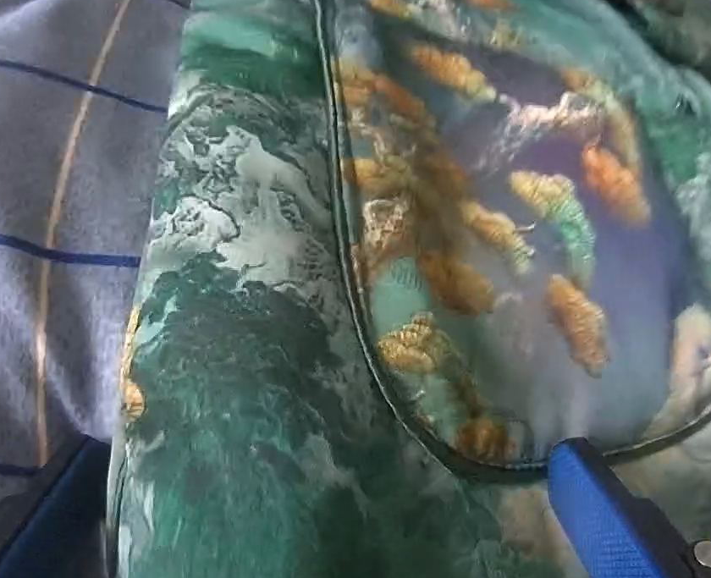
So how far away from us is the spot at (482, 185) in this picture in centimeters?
Around 12.2 centimetres
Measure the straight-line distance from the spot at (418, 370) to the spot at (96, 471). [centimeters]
Around 6.2 centimetres
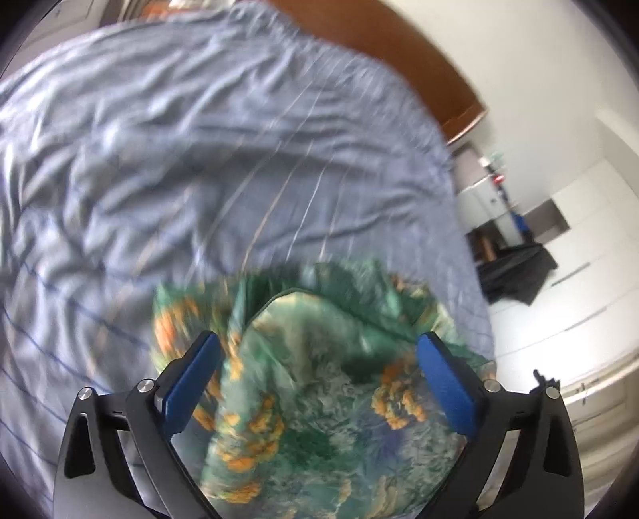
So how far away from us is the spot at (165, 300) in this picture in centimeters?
Around 15.2 centimetres
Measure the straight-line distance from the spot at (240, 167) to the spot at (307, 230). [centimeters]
Around 12.2 centimetres
